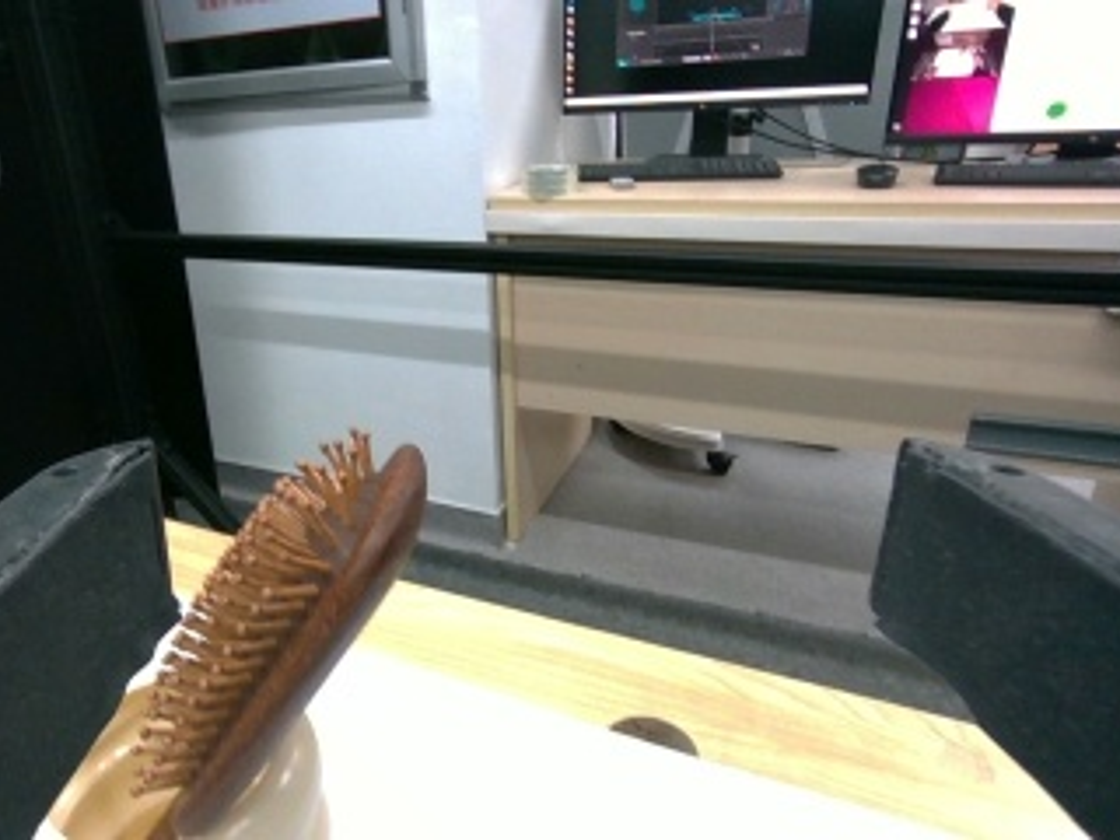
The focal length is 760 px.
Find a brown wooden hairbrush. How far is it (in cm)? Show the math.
Pixel: (299, 586)
Opposite edges: (156, 788), (375, 471)
Apparent size = sqrt((375 - 156)^2 + (788 - 471)^2) = 385 px
True size: about 10.6 cm
Depth = focal length * true size / apparent size = 760 * 10.6 / 385 = 20.9 cm
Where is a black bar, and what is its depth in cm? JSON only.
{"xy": [1013, 281], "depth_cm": 82.9}
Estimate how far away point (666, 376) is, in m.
1.389
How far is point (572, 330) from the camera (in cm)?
143.0
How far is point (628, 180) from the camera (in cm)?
138.7
